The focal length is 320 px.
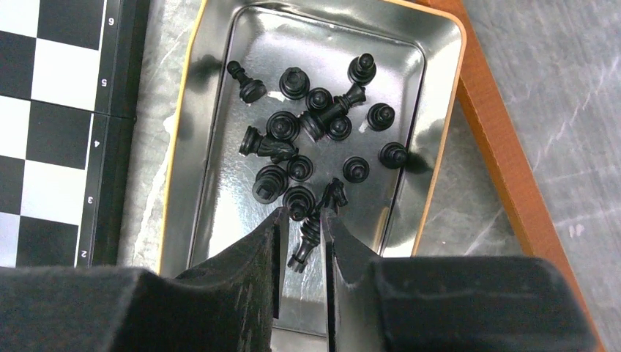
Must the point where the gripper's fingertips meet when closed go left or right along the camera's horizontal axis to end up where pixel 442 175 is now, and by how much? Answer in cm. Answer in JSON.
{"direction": "right", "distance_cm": 8.5}

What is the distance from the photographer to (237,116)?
187 millimetres

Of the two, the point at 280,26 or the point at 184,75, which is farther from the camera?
the point at 280,26

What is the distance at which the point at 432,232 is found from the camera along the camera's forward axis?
20.3cm

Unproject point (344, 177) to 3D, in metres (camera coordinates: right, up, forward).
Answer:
(0.017, -0.002, 0.193)

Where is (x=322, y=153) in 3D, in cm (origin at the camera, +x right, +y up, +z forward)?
(0.4, 1.2, 19.1)

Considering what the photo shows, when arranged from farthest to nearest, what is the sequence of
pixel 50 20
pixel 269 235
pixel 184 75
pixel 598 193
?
pixel 598 193 → pixel 50 20 → pixel 184 75 → pixel 269 235

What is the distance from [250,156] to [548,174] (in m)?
0.187

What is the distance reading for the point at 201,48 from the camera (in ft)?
0.484

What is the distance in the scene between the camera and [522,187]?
176mm

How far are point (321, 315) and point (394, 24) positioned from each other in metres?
0.177

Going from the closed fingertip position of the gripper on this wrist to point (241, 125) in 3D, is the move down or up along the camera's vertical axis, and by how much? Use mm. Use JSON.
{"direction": "up", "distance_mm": 47}

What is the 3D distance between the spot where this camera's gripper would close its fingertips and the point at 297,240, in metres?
0.052

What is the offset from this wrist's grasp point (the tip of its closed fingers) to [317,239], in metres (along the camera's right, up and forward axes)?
(0.006, -0.019, 0.034)

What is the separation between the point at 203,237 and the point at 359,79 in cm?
13.3

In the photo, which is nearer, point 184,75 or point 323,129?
point 184,75

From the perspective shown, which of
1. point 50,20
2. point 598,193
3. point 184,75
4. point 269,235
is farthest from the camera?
point 598,193

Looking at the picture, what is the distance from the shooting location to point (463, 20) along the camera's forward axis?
0.166 m

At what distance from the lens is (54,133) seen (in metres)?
0.171

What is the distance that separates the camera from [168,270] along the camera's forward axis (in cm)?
16.1

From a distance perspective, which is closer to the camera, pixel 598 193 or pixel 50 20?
pixel 50 20

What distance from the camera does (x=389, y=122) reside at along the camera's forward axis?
0.573ft

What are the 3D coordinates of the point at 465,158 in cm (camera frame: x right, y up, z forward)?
(9.3, 1.0, 19.7)

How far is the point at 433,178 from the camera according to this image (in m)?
0.147

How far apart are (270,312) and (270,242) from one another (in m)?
0.022

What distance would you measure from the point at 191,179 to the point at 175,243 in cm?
3.5

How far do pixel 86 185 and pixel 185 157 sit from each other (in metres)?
0.067
